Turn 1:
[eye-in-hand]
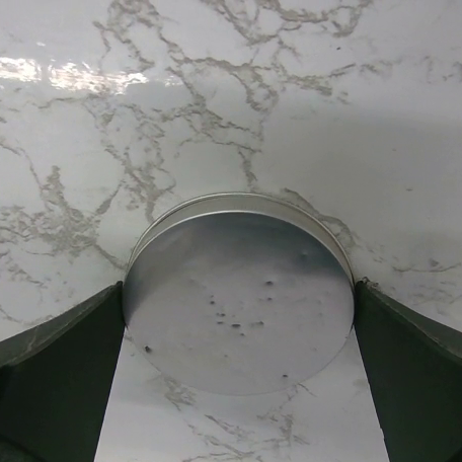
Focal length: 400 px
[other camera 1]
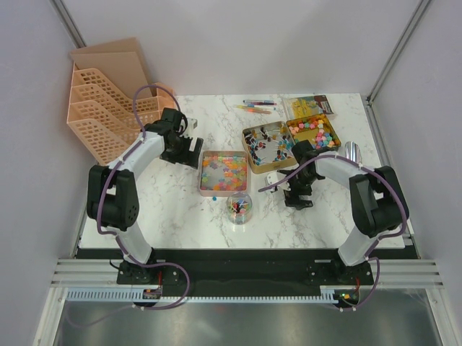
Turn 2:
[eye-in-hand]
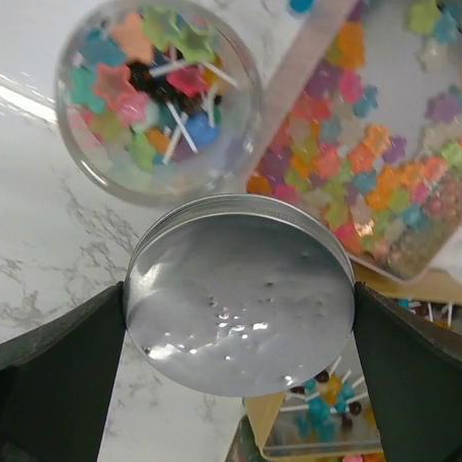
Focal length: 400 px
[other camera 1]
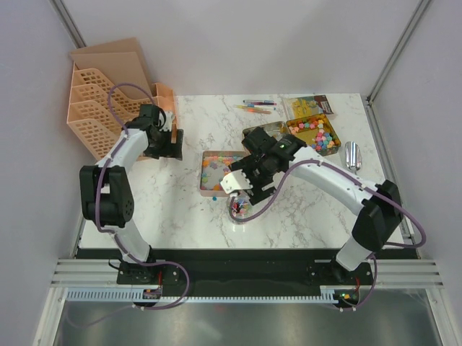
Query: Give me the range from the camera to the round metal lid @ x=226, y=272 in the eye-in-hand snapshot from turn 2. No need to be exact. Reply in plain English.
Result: 14cm from the camera.
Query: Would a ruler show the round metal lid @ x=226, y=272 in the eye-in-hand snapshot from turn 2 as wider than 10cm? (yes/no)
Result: No
